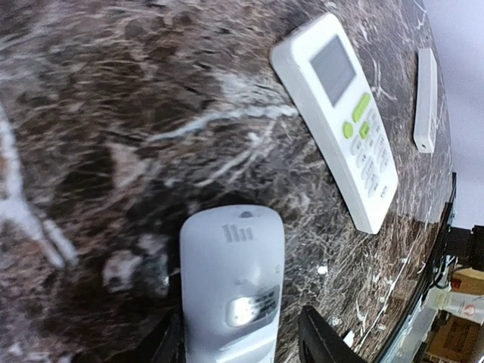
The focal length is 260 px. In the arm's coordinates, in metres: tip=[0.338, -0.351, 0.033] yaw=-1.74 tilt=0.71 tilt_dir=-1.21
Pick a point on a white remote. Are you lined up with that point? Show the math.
White remote: pixel (314, 62)
Going straight down, the gripper lands at: (241, 319)
Offset right in the picture ~ 0.043 m
Offset up in the picture ~ 0.107 m
Picture right, in the arm's axes = (cos(yaw), sin(yaw)) = (cos(-1.74), sin(-1.74)) = (-0.168, -0.986)
Picture up, in the arm's axes = (-sin(yaw), cos(yaw)) = (0.986, -0.168)
Move = offset right * picture right + offset up * picture up = 0.043 * (-0.168, -0.986) + 0.107 * (0.986, -0.168) = (0.098, -0.060) m
New position = tip + move = (0.338, -0.351) + (0.098, -0.060) = (0.436, -0.411) m
Distance to move = sqrt(0.098**2 + (-0.060)**2) = 0.115 m
Lined up (within 0.02 m)? 0.115 >= 0.02, so no
